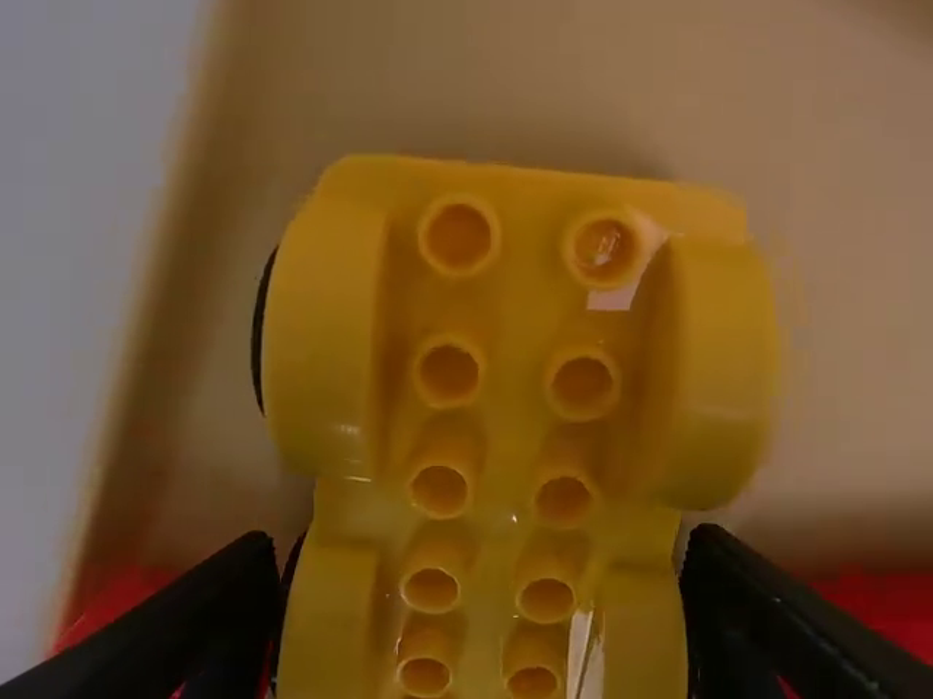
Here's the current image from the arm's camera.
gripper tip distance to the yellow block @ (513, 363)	42 mm
